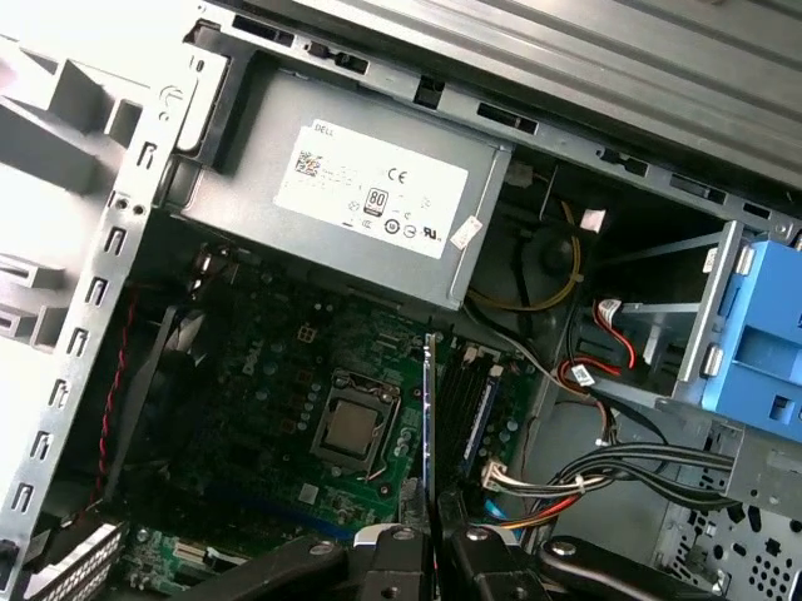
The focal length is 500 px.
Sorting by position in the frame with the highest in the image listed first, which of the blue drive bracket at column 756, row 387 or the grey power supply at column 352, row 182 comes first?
the grey power supply
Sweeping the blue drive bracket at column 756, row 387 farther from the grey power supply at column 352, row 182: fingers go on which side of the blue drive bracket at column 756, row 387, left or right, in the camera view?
left
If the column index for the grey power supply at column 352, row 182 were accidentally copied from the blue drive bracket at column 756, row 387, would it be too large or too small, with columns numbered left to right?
too large
